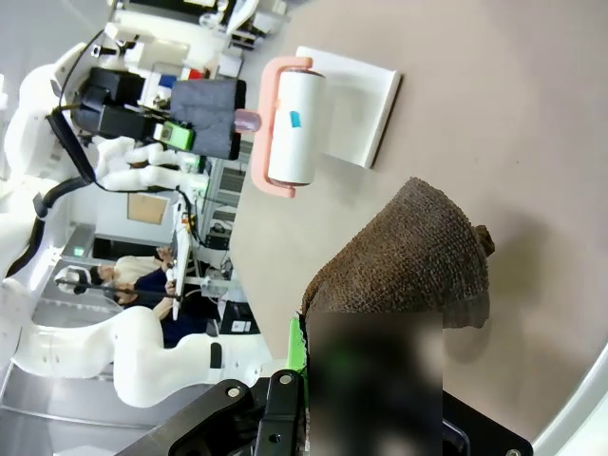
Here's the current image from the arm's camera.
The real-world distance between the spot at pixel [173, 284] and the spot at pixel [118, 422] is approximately 1.68 meters.
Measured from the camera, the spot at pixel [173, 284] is 2.24 meters away.
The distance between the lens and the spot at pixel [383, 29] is 0.36 meters.
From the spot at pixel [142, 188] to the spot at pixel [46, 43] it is 2.38 meters.
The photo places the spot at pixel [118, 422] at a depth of 2.59 meters.
